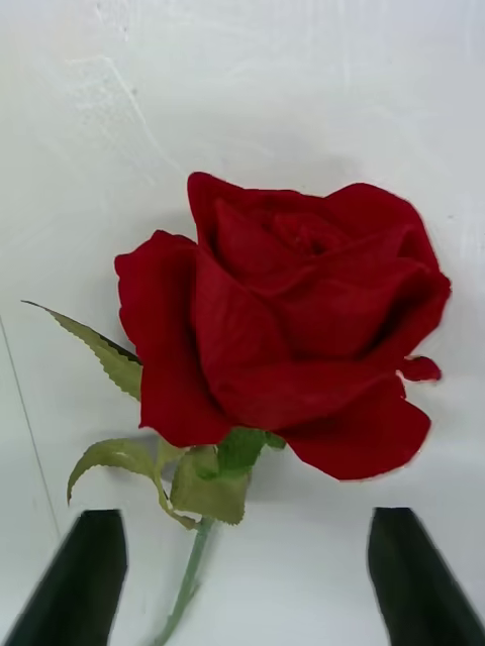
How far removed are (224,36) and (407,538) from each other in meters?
0.143

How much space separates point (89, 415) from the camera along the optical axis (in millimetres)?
173

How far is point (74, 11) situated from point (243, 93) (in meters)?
0.057

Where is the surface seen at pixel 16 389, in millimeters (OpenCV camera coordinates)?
(-98, 29, 175)

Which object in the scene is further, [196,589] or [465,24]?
[196,589]

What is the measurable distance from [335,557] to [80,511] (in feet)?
0.407

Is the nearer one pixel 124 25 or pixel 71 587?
pixel 71 587

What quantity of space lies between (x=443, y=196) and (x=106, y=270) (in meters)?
0.116

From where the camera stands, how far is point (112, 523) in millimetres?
101

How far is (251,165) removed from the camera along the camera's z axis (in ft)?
0.413

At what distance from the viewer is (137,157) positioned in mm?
131

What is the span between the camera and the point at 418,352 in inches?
5.39

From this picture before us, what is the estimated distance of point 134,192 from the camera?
0.135m

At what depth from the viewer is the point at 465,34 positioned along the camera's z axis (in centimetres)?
10.5

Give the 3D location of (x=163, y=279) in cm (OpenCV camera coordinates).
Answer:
(-1.8, -1.1, 9.6)

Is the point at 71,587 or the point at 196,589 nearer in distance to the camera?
the point at 71,587

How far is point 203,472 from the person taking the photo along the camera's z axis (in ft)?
0.471
